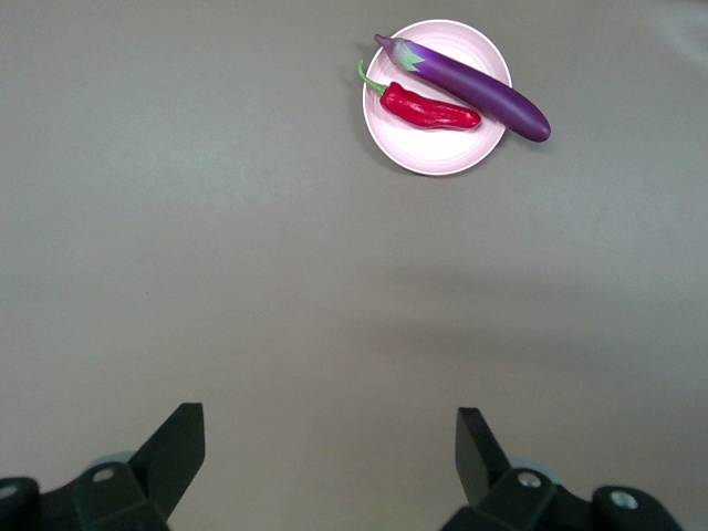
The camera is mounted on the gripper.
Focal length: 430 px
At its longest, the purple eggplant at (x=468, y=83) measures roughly 0.25 m.
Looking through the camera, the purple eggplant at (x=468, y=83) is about 0.54 m away.
